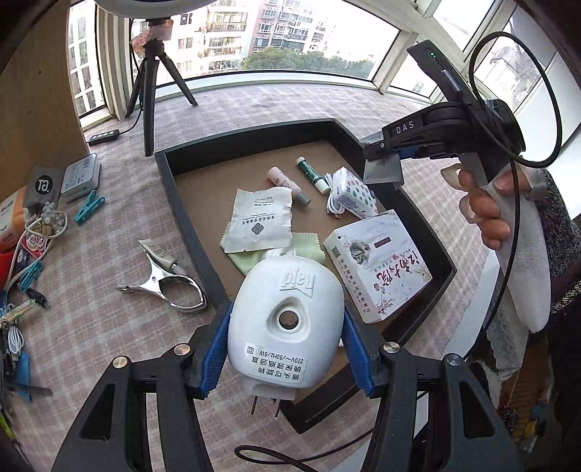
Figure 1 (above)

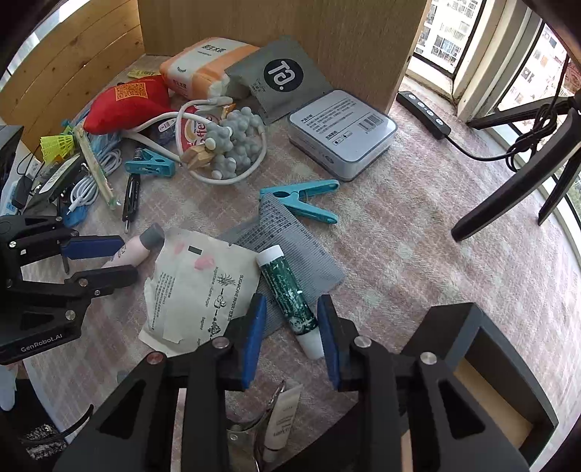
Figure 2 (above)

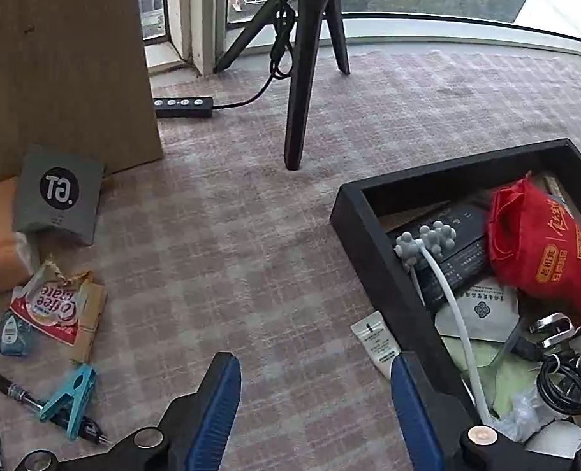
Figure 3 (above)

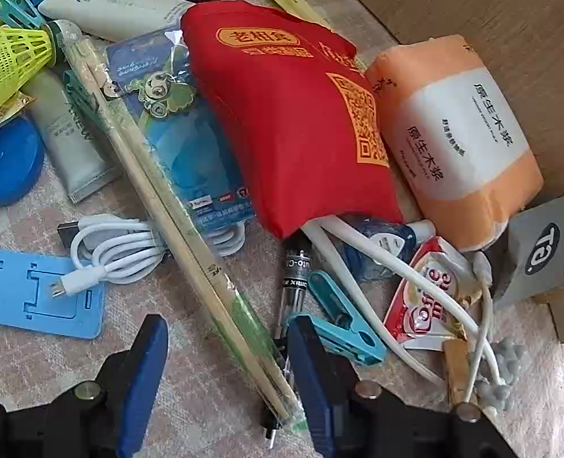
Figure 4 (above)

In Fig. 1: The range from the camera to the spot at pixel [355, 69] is 60.3 cm.
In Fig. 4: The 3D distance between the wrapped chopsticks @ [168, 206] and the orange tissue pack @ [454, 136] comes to 12.4 cm.
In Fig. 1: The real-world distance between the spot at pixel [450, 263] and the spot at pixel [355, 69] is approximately 74.3 cm.
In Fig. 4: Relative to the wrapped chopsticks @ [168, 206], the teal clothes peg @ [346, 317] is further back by 2.2 cm.
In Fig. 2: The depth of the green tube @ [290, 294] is 11.2 cm.
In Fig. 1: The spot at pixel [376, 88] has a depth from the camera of 67.7 cm.
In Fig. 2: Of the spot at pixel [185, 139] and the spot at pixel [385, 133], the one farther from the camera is the spot at pixel [185, 139].
